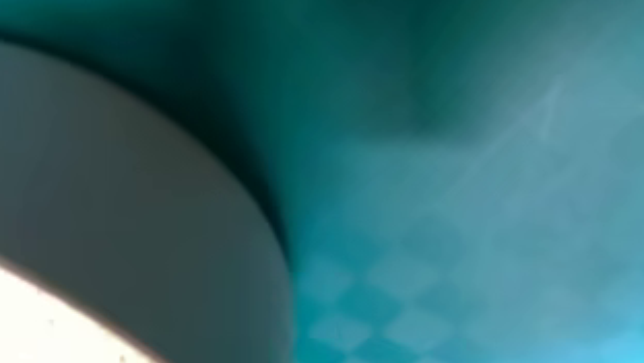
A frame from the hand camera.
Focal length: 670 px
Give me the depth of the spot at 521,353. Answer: 142 millimeters
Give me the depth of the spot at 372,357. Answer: 154 millimeters
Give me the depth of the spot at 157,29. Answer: 109 millimeters
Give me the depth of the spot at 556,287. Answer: 126 millimeters
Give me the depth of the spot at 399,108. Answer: 108 millimeters
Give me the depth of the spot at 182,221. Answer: 102 millimeters
